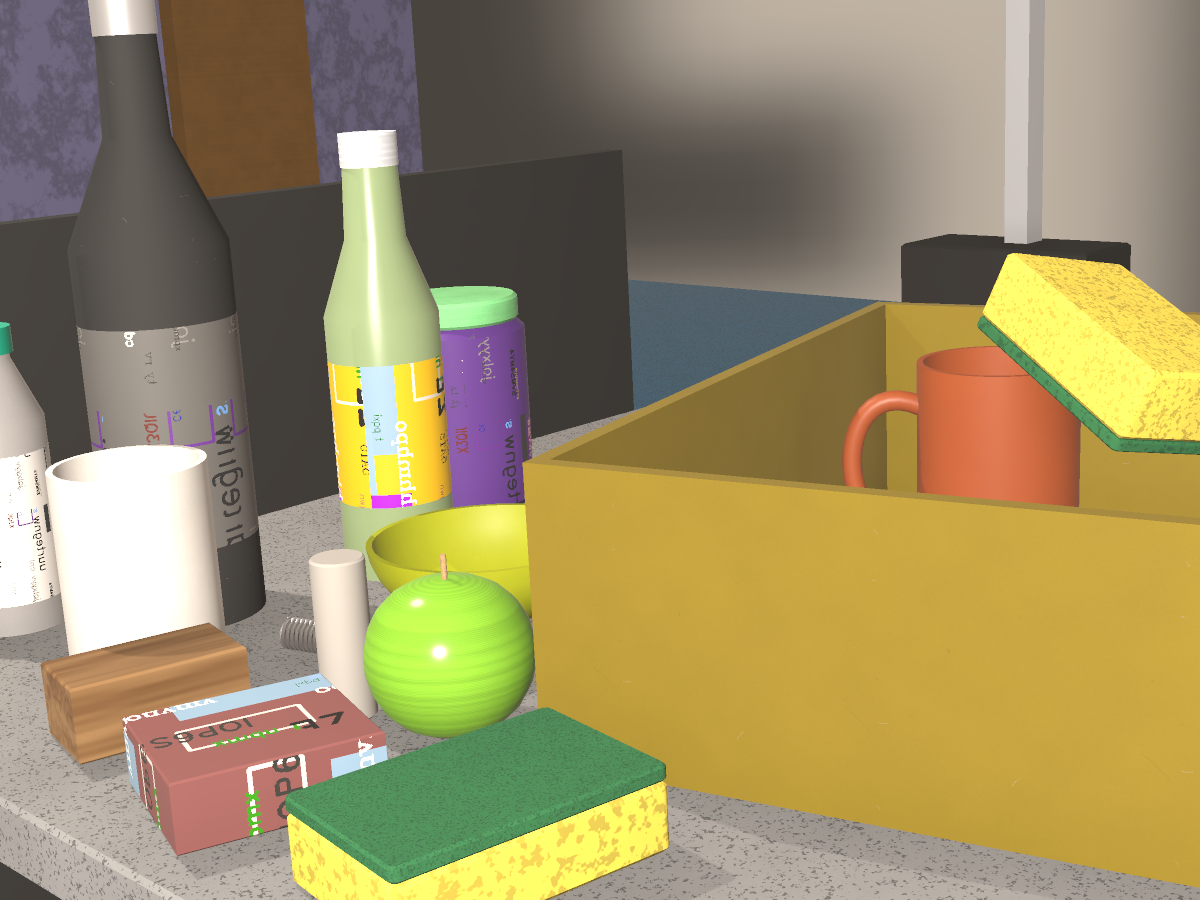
### Does the camera see the box at x=244, y=757 at a greater distance than the bottle at x=161, y=297?
No.

### What's the depth of the block at x=136, y=684 in this frame, in centimeters? Reply in plain English.
67.6cm from the camera.

### Of the two, pixel x=217, y=592 and pixel x=534, y=377, which one is farther back? Reply in plain English.
Pixel x=534, y=377 lies farther out.

### Let me check the distance from the bottle at x=161, y=297 to the block at x=136, y=684. (in centimeters) Reply in plain English.
19.6cm or so.

### In this image, is pixel x=262, y=832 over 33cm away from the camera?
Yes.

